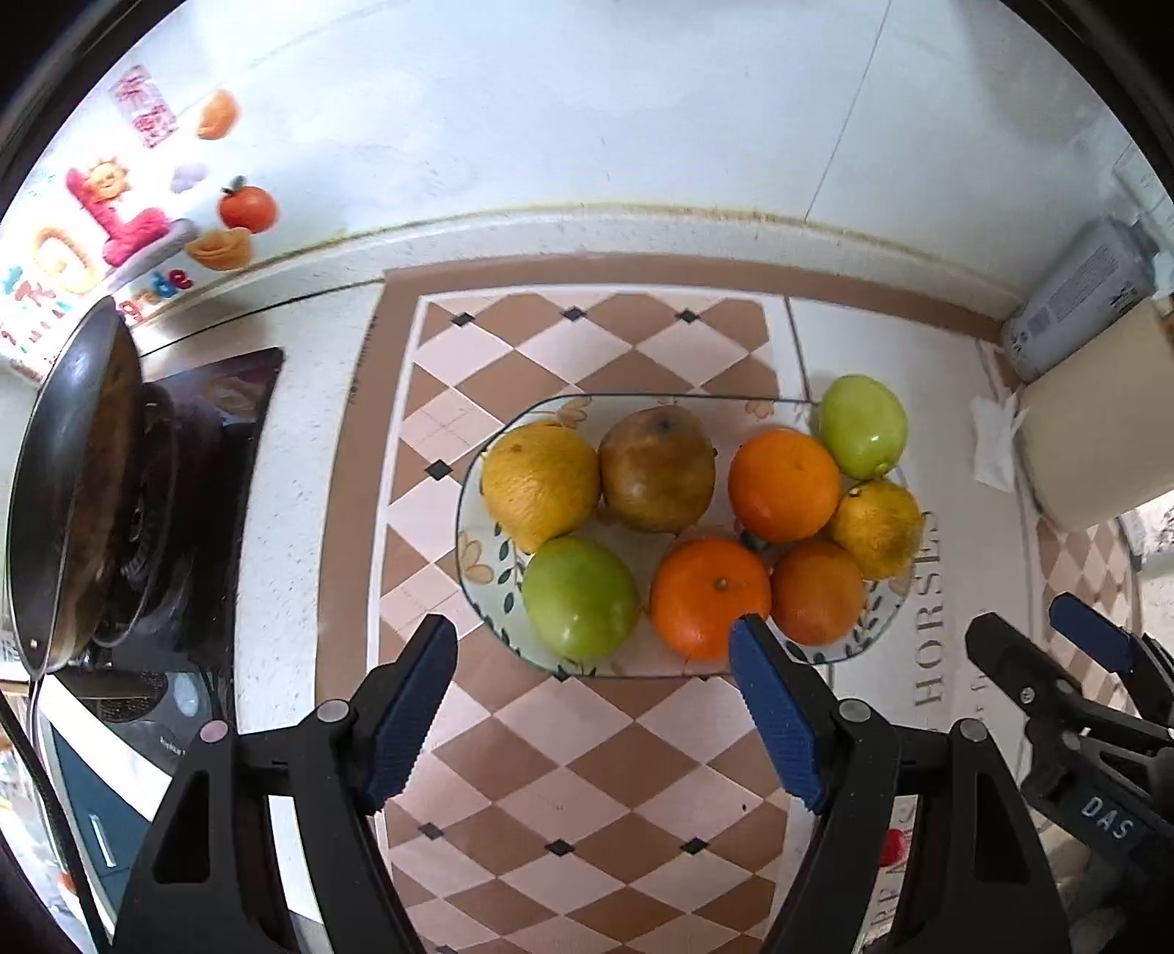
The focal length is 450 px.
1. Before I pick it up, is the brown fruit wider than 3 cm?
yes
